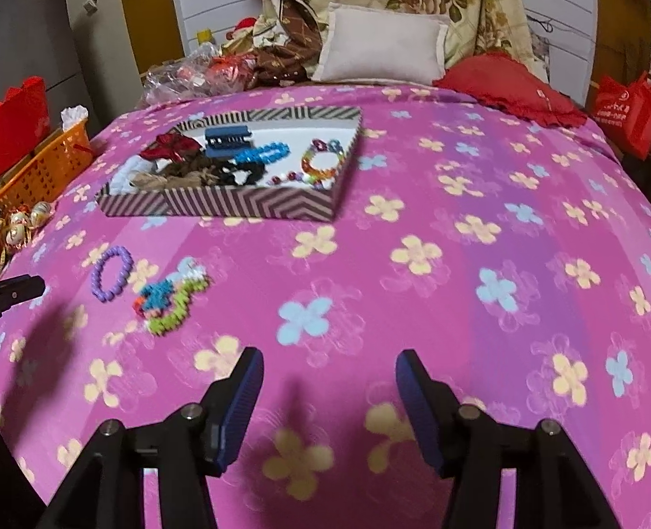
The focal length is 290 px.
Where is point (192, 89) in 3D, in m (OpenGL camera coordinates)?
(-0.471, 0.627, -0.826)

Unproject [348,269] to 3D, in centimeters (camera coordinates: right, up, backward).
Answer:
(1.7, -0.4, -21.9)

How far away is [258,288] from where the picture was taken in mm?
214

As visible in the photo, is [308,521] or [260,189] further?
[260,189]

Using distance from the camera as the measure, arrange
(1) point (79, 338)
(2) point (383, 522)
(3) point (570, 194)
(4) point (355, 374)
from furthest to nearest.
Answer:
(3) point (570, 194) > (1) point (79, 338) > (4) point (355, 374) > (2) point (383, 522)

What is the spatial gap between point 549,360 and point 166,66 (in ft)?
4.01

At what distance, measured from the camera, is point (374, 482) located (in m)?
0.12

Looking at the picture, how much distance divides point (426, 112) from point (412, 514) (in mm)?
557

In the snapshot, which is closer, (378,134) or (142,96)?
(378,134)

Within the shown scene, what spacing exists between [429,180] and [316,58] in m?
0.78

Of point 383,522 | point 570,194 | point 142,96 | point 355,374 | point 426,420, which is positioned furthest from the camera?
point 142,96

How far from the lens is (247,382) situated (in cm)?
9.4

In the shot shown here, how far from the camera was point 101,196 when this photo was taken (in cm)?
29.0

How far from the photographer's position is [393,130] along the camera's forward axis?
398mm

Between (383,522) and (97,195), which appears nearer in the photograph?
(383,522)

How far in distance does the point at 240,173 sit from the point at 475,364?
31.6cm

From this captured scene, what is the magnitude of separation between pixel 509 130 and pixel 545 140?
7.9 centimetres

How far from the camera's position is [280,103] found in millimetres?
539

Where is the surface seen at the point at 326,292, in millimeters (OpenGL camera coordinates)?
(1, -20, -206)

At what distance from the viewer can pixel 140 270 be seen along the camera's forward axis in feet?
0.79

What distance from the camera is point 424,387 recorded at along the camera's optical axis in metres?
0.09

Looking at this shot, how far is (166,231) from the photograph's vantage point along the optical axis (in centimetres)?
27.7

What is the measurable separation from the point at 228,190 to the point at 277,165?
0.356ft
